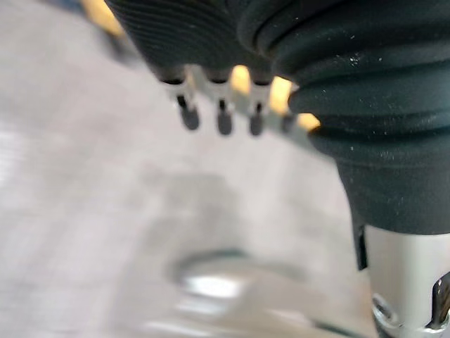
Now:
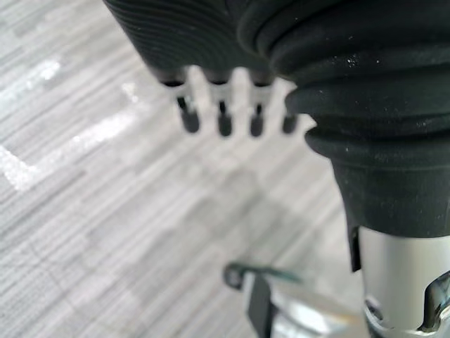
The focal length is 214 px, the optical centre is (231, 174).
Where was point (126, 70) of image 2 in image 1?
[36, 120]
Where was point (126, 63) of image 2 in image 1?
[34, 112]
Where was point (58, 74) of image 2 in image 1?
out of view
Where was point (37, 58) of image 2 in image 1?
out of view
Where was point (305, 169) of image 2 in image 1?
[242, 159]
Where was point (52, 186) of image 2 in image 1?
out of view
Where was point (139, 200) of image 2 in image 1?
[93, 243]
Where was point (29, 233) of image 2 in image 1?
out of view
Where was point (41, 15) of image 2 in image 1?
out of view
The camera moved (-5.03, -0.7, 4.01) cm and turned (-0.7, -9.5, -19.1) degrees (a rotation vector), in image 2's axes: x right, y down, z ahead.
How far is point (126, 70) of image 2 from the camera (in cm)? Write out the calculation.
Same point in image 1: (36, 120)
Lens distortion: small
With the camera's turn undone = (36, 120) rotated by (0.7, 9.5, 19.1) degrees = (116, 75)
Disparity in x = 116 - 126 = -10 px
Pixels from centre = 116 - 231 = -115 px
Depth = (focal length * move right - pixels from centre * move ahead) / disparity = (214 * (-5.03) - (-115) * 4.01) / (-10) = (-1076.42 - (-461.15)) / (-10) = -615.27 / (-10) = 61.5 cm
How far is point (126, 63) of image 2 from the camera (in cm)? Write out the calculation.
Same point in image 1: (34, 112)
Lens distortion: small
With the camera's turn undone = (34, 112) rotated by (0.7, 9.5, 19.1) degrees = (117, 67)
Disparity in x = 117 - 126 = -9 px, too small to triangulate
Estimated depth ~ 61.6 cm
